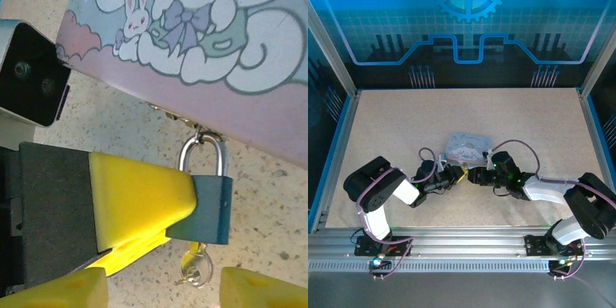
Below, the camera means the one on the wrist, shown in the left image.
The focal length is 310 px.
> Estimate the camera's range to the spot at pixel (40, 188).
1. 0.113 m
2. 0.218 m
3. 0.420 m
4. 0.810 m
1
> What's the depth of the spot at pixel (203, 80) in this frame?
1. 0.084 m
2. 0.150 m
1
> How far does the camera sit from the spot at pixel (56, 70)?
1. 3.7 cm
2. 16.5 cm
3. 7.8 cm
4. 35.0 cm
2
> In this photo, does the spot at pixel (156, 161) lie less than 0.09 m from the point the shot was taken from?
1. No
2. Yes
1
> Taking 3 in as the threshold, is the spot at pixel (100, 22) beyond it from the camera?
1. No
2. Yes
2
